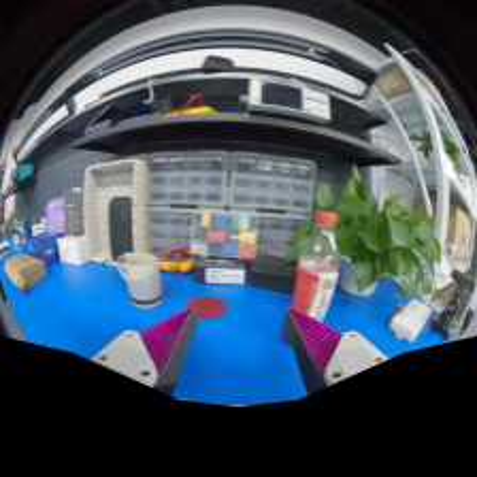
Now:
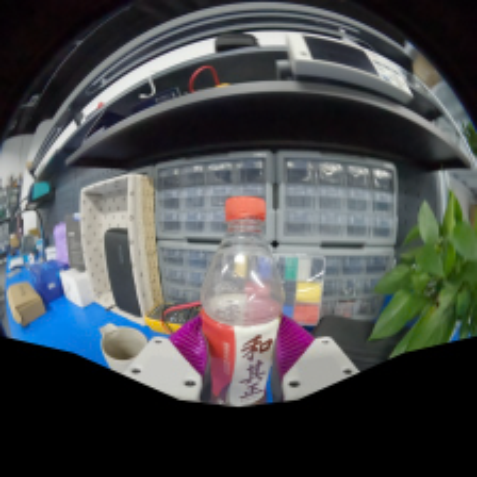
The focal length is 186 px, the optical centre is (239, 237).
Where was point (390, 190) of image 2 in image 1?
[308, 177]
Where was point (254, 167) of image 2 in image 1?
[217, 160]
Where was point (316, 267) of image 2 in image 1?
[252, 222]
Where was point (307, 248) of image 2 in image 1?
[248, 211]
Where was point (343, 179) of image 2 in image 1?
[274, 170]
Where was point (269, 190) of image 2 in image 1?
[225, 175]
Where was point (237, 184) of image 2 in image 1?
[205, 170]
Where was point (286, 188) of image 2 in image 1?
[236, 174]
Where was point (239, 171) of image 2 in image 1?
[207, 162]
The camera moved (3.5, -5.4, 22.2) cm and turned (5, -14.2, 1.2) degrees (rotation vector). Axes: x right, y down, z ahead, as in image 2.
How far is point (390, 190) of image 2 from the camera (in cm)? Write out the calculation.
Match in image 1: (308, 177)
Lens distortion: too large to triangulate
Depth ~ 28.8 cm
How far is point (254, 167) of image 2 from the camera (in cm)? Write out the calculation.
Match in image 1: (217, 160)
Lens distortion: too large to triangulate
Depth ~ 35.2 cm
